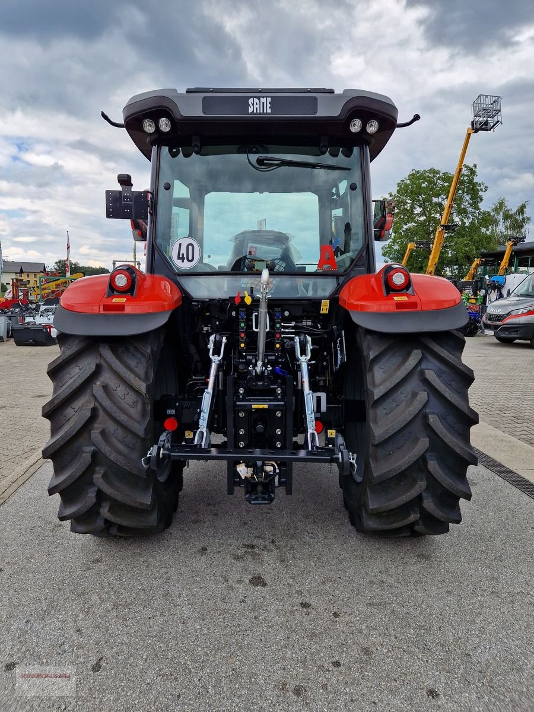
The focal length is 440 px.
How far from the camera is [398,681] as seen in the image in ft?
5.57

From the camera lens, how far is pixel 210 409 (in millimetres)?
2639

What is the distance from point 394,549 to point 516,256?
39.0 meters

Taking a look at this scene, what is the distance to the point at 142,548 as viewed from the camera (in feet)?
8.38

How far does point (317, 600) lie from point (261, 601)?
28cm

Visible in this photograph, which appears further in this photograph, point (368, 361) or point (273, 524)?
point (273, 524)

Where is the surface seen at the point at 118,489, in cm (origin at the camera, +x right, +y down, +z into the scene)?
(-77, 69, 224)

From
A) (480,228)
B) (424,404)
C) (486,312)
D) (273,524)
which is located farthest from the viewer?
(480,228)

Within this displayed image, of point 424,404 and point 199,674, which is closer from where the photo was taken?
point 199,674

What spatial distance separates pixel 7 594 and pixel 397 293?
8.17 ft

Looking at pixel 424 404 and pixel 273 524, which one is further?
pixel 273 524

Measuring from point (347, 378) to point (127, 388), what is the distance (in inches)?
56.3

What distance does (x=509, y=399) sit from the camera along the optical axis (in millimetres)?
6863

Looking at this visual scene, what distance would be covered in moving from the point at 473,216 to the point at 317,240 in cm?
3259

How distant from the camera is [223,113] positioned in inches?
103

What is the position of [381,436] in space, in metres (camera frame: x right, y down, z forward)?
(0.57, 0.40, 2.18)

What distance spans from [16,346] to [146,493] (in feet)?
43.6

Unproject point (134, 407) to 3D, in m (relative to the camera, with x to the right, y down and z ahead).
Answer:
(-0.69, 0.27, 2.25)

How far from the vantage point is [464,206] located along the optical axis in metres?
31.2

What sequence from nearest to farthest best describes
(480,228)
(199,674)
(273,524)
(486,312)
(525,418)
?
1. (199,674)
2. (273,524)
3. (525,418)
4. (486,312)
5. (480,228)

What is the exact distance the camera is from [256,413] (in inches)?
100

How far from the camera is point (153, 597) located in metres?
2.16

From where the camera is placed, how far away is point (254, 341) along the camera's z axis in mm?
2840
